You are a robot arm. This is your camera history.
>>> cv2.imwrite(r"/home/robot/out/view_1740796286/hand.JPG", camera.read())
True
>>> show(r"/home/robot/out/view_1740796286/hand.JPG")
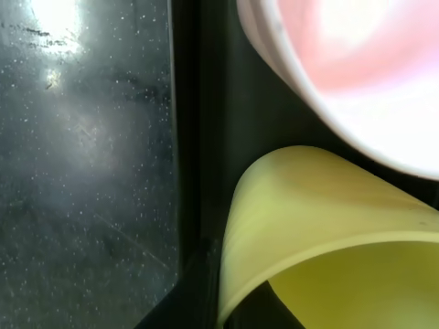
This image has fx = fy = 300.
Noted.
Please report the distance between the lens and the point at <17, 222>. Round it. 0.14 m, roughly.
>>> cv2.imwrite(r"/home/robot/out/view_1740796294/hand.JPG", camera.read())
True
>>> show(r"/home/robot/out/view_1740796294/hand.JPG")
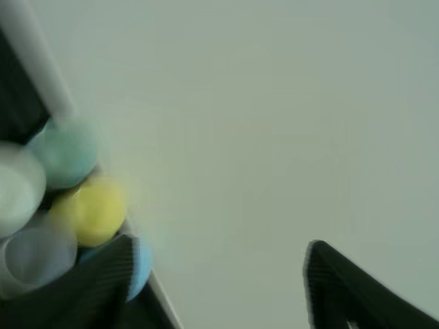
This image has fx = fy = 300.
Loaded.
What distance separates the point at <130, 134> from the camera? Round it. The depth is 0.41 m.
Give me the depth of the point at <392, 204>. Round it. Around 0.40 m.
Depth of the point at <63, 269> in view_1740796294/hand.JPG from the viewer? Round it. Approximately 0.33 m.
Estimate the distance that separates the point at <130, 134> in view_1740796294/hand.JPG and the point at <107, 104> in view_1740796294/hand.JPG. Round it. Estimated: 0.05 m.
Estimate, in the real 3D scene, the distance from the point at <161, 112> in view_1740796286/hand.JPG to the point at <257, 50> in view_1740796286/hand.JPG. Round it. Straight line: 0.05 m.
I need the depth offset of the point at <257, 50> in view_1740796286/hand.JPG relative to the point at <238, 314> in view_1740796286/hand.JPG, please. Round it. I'd say 0.06 m.
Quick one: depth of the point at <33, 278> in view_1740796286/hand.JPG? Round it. Roughly 0.15 m.
